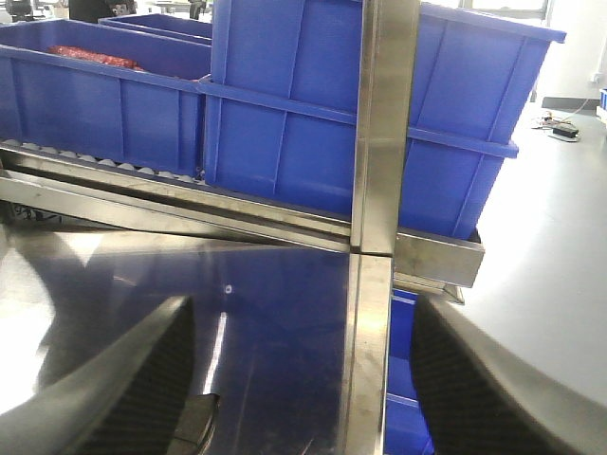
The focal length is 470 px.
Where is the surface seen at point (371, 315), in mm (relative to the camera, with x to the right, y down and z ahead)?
(81, 123, 555)

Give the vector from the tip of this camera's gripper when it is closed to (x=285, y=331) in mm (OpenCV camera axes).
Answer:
(-19, 105, 407)

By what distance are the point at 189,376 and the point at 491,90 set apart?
0.653m

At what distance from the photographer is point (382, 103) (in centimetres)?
58.9

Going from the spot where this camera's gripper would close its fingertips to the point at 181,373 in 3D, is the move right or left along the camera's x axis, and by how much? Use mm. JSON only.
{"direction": "left", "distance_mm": 28}

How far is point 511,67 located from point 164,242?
0.552 m

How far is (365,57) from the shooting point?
577mm

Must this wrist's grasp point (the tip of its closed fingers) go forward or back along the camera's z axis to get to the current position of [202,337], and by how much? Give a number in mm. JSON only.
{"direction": "forward", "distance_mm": 394}

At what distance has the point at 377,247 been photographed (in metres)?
0.682

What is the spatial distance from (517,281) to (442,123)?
1748 mm

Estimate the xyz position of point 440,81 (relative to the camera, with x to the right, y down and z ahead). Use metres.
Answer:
(0.193, -0.184, 0.664)

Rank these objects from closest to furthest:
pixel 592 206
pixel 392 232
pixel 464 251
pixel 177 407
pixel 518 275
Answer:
pixel 177 407 → pixel 392 232 → pixel 464 251 → pixel 518 275 → pixel 592 206

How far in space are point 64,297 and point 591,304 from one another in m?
2.142

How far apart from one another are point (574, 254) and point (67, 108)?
2.407 m

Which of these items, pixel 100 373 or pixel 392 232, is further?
pixel 392 232

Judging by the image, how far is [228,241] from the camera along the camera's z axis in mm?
719

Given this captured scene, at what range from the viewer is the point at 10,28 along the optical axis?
2.935ft

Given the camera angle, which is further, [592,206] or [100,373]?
[592,206]

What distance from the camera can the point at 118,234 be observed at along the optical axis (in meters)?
0.724

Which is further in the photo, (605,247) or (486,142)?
(605,247)

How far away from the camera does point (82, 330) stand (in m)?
0.519

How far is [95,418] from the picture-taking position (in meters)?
0.067

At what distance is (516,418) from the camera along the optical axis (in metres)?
0.069

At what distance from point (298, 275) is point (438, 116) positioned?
1.017 ft

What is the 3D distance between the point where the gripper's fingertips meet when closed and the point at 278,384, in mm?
364

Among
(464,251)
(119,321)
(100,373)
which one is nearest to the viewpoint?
(100,373)

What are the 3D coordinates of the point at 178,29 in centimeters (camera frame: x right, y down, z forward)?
(-35.4, -52.0, 134.7)
